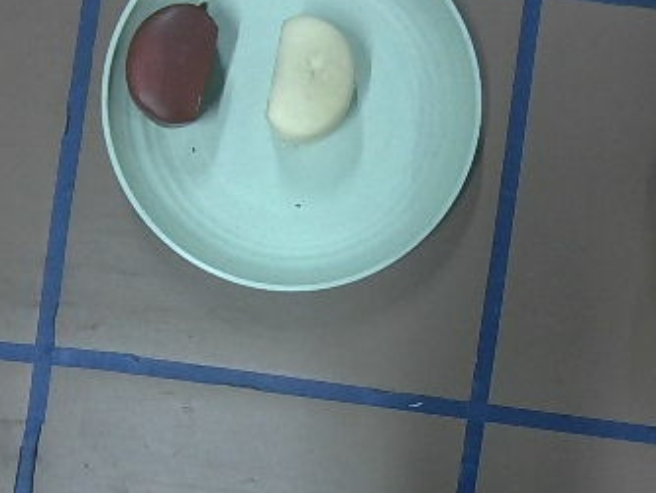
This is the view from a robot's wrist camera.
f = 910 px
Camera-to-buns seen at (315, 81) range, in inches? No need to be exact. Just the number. 19
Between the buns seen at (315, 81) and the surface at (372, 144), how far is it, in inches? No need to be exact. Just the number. 2
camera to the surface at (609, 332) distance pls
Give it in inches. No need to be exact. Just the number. 20
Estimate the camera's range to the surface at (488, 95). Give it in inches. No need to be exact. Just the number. 20
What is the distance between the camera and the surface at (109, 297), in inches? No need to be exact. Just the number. 20
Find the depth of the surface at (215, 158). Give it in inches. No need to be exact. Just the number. 20
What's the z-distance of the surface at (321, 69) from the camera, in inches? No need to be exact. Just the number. 19
